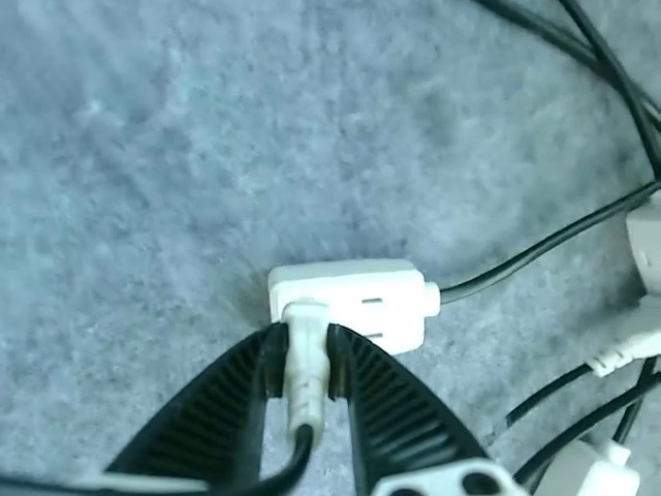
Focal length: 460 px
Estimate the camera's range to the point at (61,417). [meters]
about 0.150 meters

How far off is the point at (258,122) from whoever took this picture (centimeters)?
about 14.3 centimeters

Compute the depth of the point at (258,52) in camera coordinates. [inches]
about 5.5 inches

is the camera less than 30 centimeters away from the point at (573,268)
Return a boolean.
true

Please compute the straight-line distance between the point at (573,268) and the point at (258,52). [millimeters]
about 137 millimeters

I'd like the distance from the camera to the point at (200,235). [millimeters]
about 147 millimeters

